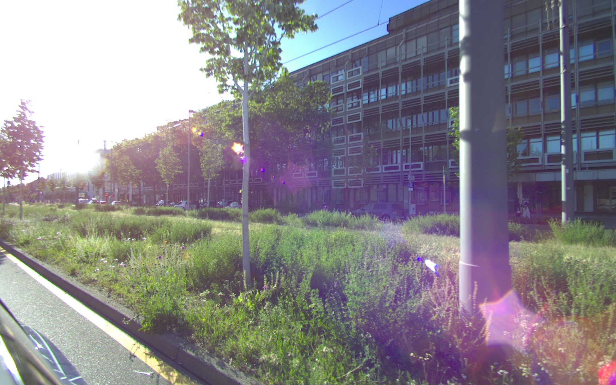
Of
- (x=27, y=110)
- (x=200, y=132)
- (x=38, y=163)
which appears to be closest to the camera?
(x=27, y=110)

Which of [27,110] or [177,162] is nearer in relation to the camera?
[27,110]

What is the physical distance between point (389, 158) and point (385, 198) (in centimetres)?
483

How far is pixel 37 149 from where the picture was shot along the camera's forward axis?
16.3 meters

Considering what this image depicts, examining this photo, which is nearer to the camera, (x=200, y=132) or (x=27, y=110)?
(x=27, y=110)

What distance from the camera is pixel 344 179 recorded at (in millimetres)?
41296

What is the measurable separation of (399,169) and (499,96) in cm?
3479

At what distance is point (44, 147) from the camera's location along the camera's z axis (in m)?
17.7

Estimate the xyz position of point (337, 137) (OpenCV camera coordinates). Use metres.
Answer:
(4.58, -6.91, 42.00)

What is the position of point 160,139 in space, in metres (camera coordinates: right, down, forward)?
(-27.34, -9.65, 61.18)

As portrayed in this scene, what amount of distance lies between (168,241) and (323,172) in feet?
120

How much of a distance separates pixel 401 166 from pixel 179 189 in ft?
193

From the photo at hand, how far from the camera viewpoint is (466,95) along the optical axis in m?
2.66

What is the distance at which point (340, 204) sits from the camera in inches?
1678

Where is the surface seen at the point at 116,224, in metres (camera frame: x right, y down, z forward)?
(-6.52, 1.13, 11.22)

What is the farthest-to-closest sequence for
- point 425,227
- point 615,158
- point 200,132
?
1. point 200,132
2. point 615,158
3. point 425,227

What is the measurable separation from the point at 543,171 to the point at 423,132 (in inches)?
461

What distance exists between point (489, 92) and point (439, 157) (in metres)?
34.3

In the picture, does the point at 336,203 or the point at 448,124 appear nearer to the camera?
the point at 448,124

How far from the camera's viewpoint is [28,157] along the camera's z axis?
52.8 feet

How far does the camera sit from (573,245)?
8.07m

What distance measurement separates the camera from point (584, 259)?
6336 millimetres

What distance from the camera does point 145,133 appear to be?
74.4 metres
